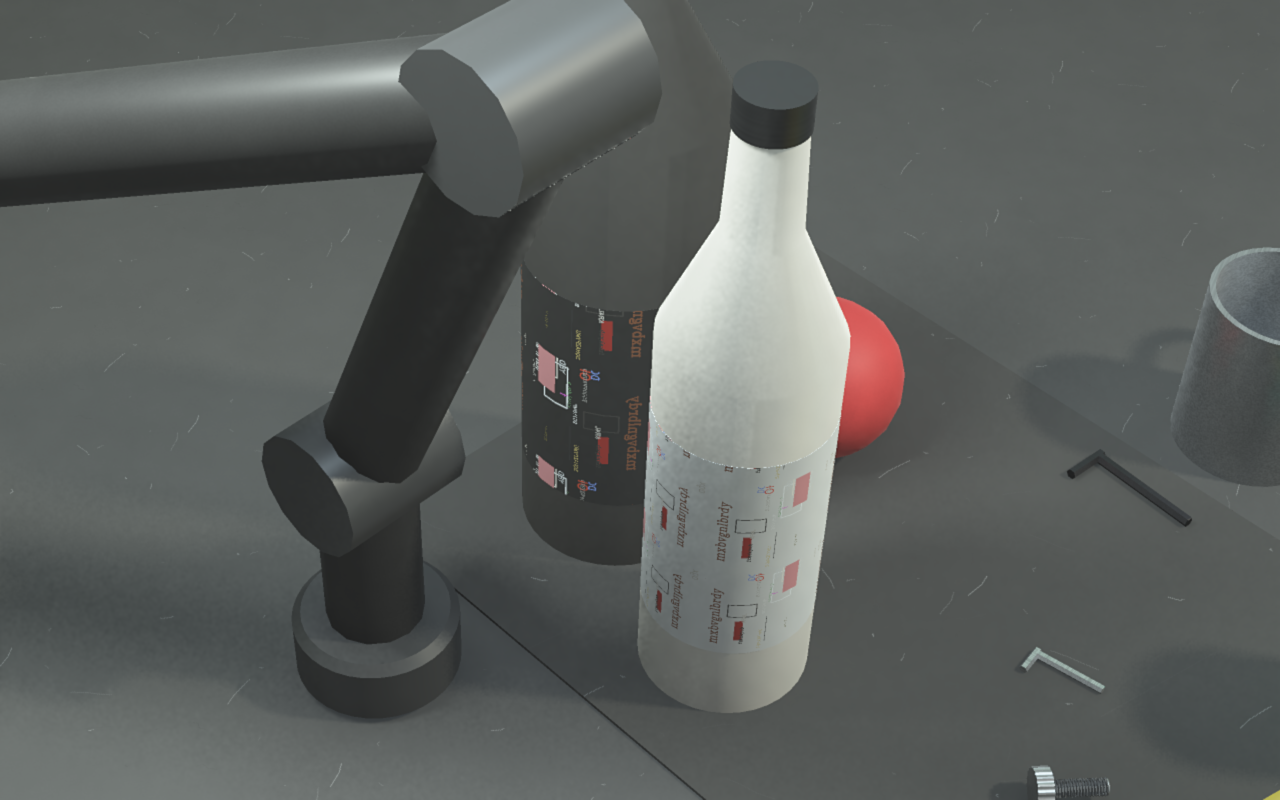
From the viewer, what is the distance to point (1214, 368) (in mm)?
993

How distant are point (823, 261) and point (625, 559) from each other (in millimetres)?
250

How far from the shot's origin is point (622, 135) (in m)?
0.64

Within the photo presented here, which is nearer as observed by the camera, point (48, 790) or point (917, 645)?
point (48, 790)

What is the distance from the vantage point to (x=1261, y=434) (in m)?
1.00

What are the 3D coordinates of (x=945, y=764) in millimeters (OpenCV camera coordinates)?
(130, 155, 889)

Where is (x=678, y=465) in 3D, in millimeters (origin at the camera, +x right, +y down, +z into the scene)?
(15, 26, 817)

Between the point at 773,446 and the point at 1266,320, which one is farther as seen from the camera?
the point at 1266,320

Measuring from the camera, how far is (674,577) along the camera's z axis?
2.819 feet

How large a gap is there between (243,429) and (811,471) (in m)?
0.34

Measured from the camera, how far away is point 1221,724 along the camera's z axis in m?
0.91

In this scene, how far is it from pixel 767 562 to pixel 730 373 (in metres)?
0.10

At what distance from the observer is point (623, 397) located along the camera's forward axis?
89.3 cm

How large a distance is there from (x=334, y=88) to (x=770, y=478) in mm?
255

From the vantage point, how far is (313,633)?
2.908ft

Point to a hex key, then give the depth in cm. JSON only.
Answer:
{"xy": [1130, 482], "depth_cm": 101.2}

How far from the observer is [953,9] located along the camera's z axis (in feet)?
4.35

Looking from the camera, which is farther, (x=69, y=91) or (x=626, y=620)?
(x=626, y=620)
